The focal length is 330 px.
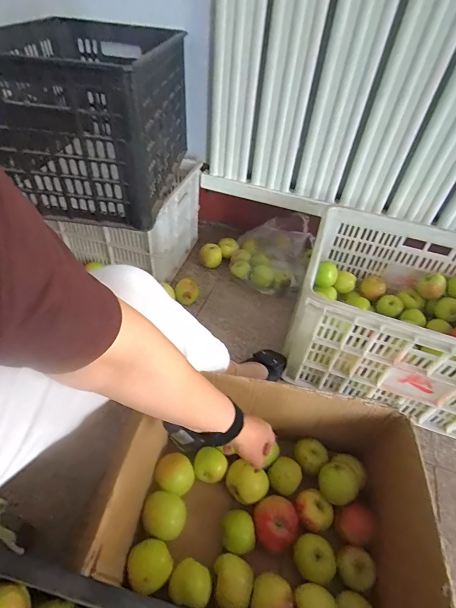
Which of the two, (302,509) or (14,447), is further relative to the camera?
(302,509)

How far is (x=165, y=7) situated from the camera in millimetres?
952

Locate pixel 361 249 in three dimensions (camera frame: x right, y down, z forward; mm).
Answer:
(366, -150, 898)

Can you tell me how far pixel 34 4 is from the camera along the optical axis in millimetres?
1125

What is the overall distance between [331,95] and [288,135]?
1.138 ft

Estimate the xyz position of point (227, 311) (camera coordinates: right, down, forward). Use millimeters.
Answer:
(-1, 22, 967)

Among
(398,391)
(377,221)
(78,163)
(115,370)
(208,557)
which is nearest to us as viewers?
(115,370)

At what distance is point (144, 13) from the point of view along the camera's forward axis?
3.290 feet

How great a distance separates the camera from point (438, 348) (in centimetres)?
56.7

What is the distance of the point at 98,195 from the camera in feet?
2.222

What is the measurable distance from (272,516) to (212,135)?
105.3 cm

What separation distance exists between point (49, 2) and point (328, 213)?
1.182 meters

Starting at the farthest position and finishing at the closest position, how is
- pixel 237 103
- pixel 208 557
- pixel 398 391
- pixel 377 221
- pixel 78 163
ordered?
pixel 237 103 > pixel 377 221 > pixel 398 391 > pixel 78 163 > pixel 208 557

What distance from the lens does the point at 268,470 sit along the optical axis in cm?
59.8

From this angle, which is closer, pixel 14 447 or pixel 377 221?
pixel 14 447

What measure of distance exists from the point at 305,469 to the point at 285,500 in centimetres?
6.7

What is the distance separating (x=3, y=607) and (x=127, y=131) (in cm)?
65.9

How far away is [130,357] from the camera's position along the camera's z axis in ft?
0.987

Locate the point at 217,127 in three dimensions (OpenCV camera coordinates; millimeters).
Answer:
(-33, -560, 1043)

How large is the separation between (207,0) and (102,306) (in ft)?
3.351

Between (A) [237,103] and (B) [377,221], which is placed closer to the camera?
(B) [377,221]

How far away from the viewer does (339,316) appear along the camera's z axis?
604 millimetres

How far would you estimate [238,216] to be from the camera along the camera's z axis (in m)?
1.176
